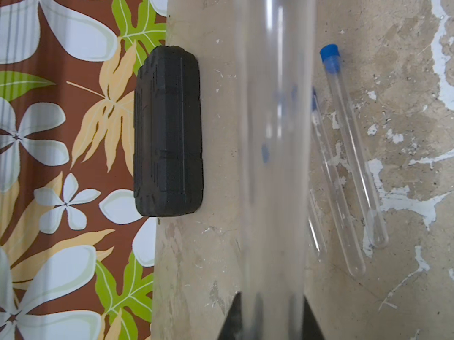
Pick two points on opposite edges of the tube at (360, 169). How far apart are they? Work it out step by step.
Real size ≈ 16.2 cm
Endpoints: (330, 44), (379, 247)
Apparent size = √((379 − 330)² + (247 − 44)²) = 209 px
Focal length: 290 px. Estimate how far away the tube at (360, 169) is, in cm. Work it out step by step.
Distance = focal length × real size / apparent size = 290 × 16.2 / 209 = 22.5 cm
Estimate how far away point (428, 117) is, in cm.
19.6
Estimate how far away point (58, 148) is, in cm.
50.0
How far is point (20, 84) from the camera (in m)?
0.469
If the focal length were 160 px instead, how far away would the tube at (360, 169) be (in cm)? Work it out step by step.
Distance = focal length × real size / apparent size = 160 × 16.2 / 209 = 12.4 cm
